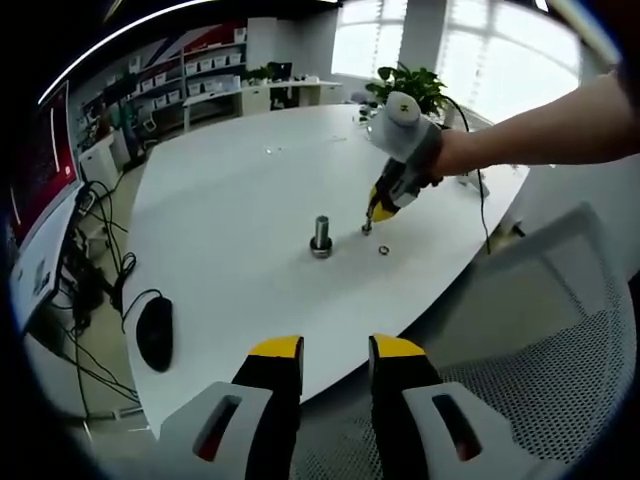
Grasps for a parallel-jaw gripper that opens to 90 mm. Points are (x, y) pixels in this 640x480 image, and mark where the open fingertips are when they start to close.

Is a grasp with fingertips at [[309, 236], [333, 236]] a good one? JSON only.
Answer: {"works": true}

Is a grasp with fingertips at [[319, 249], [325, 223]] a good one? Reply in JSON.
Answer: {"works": true}

